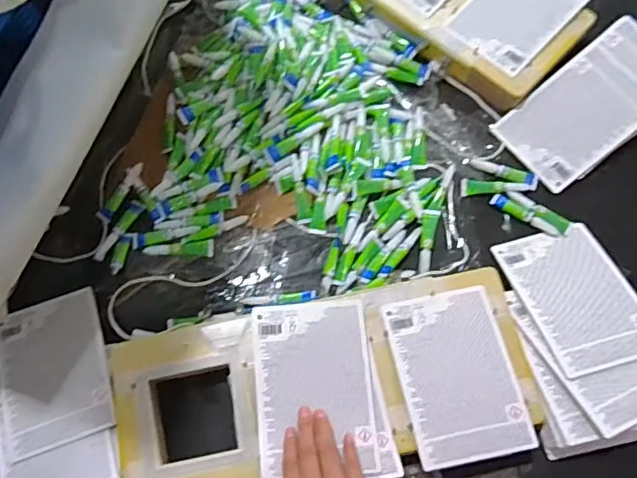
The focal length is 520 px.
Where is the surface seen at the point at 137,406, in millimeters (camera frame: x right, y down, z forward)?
(-188, 173, 517)

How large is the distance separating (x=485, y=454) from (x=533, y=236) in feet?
0.862

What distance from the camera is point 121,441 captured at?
50.7 cm

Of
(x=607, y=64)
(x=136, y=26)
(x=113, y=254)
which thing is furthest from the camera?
(x=607, y=64)

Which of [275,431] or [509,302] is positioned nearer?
[275,431]

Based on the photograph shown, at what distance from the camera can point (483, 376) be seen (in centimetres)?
53.7

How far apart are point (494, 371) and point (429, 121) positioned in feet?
1.046

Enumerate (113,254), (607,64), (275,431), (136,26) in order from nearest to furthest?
(275,431) → (136,26) → (113,254) → (607,64)

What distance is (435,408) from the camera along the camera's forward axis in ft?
1.715

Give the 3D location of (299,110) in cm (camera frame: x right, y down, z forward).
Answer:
(-2.5, -15.7, 64.8)

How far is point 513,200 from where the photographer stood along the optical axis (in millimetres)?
640

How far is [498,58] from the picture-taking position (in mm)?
673

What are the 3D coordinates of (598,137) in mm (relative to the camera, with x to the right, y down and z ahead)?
(336, -120, 654)

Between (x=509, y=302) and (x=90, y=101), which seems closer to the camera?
(x=90, y=101)

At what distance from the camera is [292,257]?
0.615 meters

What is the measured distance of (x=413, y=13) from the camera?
700 mm

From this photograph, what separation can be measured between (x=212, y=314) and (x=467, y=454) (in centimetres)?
29.9

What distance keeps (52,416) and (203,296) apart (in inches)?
8.01

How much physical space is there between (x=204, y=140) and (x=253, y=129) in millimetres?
62

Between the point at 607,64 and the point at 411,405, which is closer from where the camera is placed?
the point at 411,405

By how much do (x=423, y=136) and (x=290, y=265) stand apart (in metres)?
0.237

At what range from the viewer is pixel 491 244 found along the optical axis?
62.9 cm

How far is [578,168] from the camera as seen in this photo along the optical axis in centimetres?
65.0
